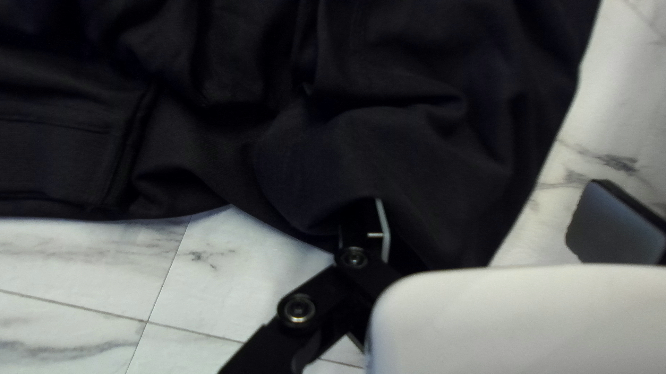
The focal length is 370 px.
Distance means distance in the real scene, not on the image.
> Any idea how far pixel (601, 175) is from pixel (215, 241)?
~30.0 centimetres
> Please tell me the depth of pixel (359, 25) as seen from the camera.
~17.6 centimetres
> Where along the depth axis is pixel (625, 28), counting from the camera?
~27.5 centimetres
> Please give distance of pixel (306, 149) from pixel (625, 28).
~27.7 centimetres
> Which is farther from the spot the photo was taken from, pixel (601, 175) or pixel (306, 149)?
pixel (601, 175)
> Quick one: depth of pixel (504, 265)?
~28.0 centimetres
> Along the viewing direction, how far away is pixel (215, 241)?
~19.4 centimetres
